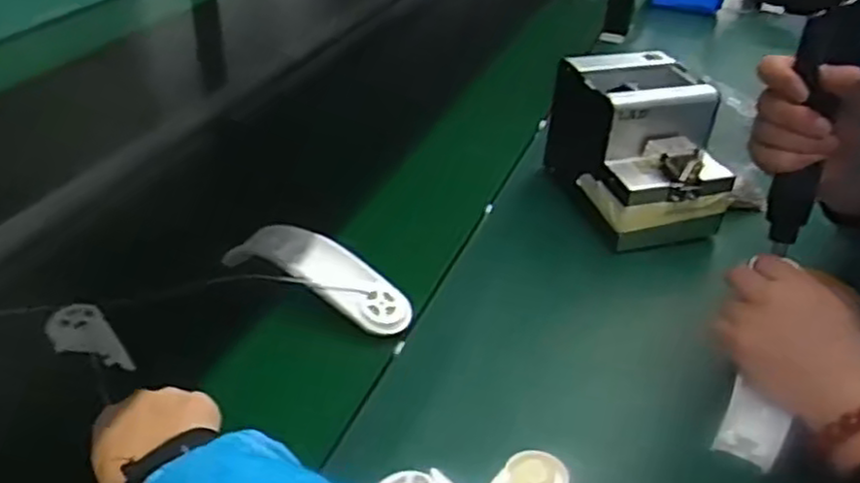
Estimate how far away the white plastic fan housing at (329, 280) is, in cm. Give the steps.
Endpoints: (246, 239), (413, 317)
True span ≈ 17.3 cm
Span in the image = sqrt((413 - 246)^2 + (317 - 239)^2) = 184 px
Focal length ≈ 730 px
Depth = focal length * true span / span in the image = 730 * 17.3 / 184 = 68.6 cm
